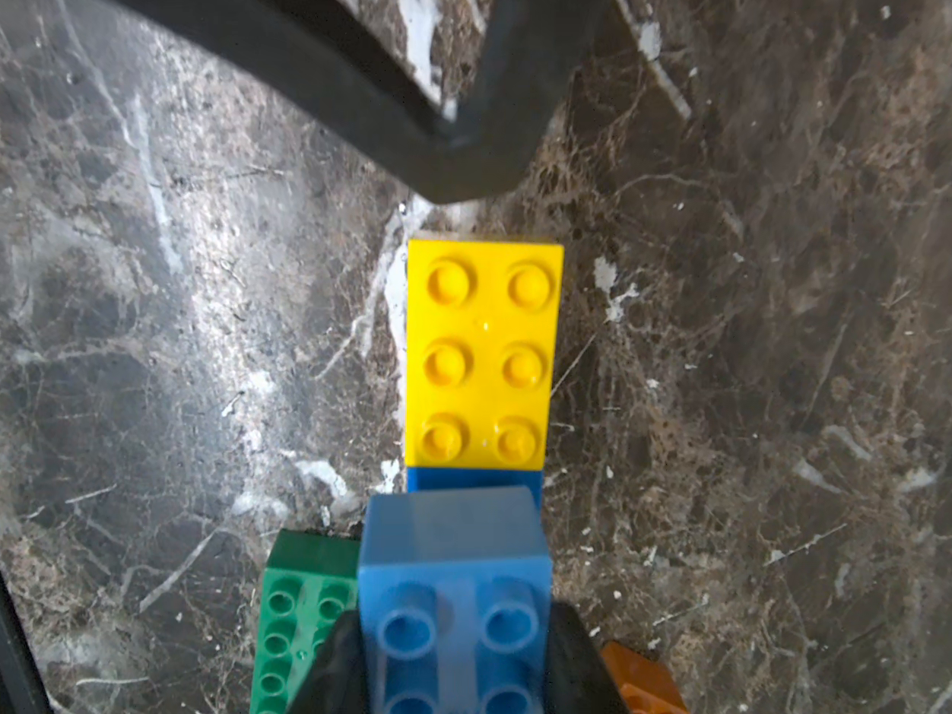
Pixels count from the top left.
**Question:** In the picture, is moving to the green brick @ (291, 633) from the centre a move towards or away from the right edge?
**Answer:** away from

**Question:** Sweeping a vertical line from the image's left edge toward its right, would it reach the green brick @ (291, 633) before the lighter blue brick @ (455, 560)?
**Answer:** yes

**Question:** If an editor dragged the two together until they overlapped, respecting occlusion by depth, which of the green brick @ (291, 633) or the lighter blue brick @ (455, 560) would get covered?
**Answer:** the green brick

